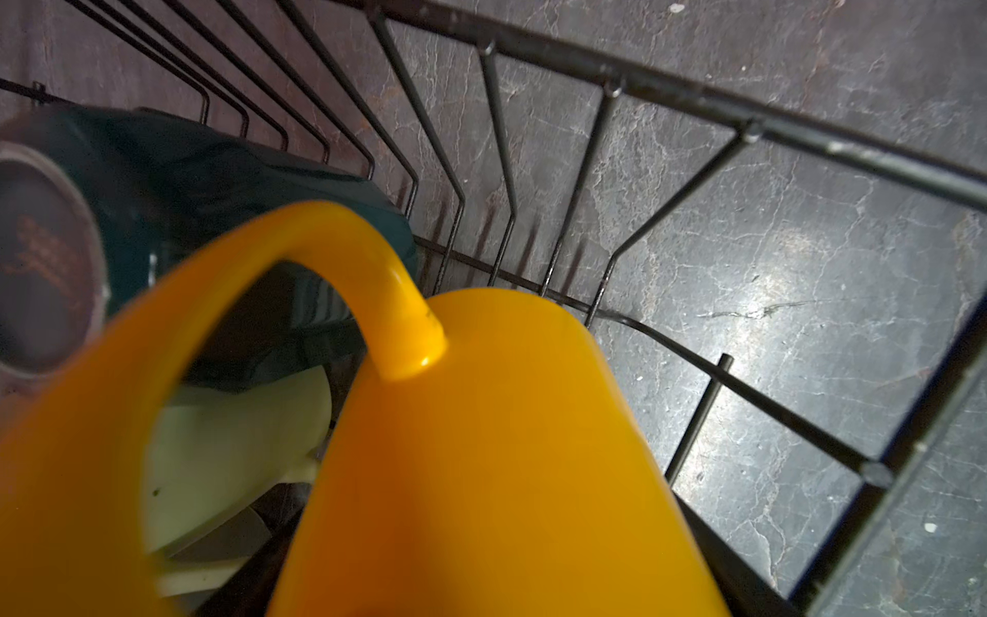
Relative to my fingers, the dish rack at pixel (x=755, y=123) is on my right.
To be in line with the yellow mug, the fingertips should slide 0.5 in right.
